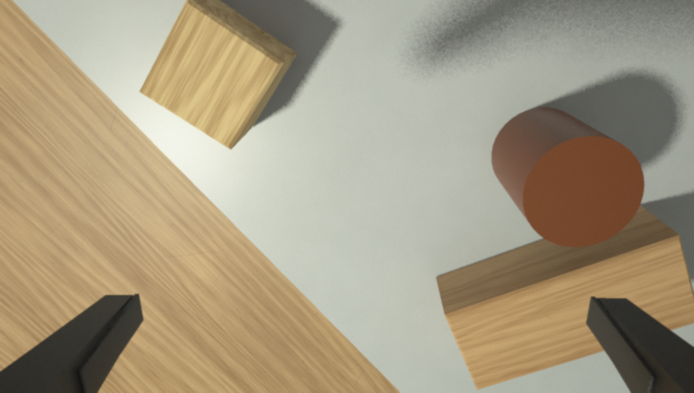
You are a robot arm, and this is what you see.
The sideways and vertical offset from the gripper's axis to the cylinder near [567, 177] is 6.9 cm right and 0.3 cm up.
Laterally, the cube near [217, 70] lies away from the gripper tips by 5.0 cm left.
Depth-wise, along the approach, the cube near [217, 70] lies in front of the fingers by 9.0 cm.
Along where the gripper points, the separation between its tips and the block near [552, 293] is 9.2 cm.
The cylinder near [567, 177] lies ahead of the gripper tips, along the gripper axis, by 7.5 cm.
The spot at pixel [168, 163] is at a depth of 23.4 cm.
